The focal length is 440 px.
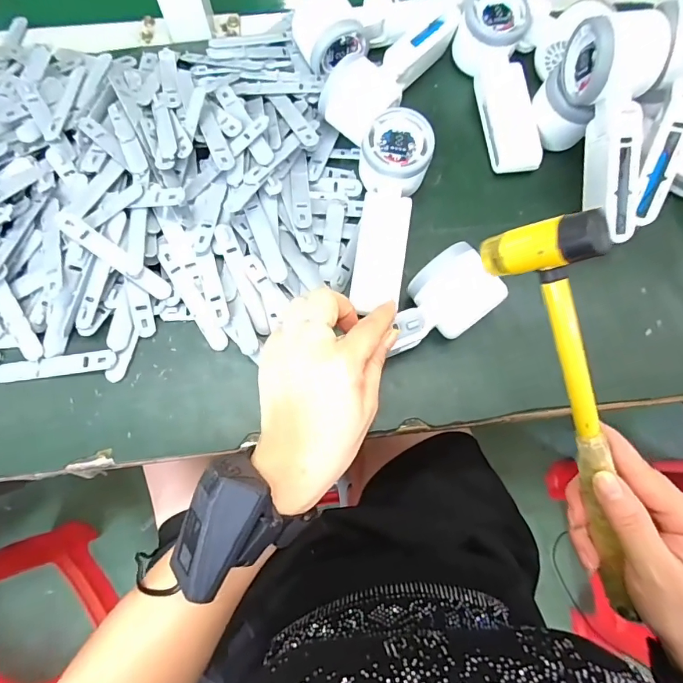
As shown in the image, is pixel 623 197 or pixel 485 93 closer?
pixel 623 197

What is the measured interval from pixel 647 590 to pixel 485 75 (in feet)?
1.387

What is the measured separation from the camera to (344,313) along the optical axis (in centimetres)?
29.3

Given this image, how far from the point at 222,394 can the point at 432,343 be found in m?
0.171

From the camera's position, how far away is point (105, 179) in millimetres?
361

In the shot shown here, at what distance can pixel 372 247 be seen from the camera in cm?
35.4

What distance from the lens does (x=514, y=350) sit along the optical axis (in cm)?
36.1

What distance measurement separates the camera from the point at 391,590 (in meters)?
0.319

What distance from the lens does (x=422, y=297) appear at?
1.091 ft

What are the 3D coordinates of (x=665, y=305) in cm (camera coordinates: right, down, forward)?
(27.5, -3.0, 37.3)

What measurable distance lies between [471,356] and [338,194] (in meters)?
0.182

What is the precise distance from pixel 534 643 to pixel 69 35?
2.117ft

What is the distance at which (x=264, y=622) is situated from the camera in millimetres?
409

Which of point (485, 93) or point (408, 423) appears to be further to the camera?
point (485, 93)

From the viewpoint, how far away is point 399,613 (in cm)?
29.7

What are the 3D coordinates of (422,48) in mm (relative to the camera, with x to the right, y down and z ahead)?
(75, -272, 407)

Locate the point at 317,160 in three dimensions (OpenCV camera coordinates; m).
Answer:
(-0.022, -0.163, 0.395)

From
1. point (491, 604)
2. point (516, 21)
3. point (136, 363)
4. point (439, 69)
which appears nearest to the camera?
point (491, 604)

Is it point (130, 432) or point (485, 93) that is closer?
point (130, 432)

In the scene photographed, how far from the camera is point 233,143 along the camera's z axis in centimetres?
36.6

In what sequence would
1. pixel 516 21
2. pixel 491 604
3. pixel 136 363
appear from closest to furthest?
pixel 491 604 < pixel 136 363 < pixel 516 21

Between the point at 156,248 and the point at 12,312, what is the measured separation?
0.118 metres

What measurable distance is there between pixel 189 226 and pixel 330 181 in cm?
12.9
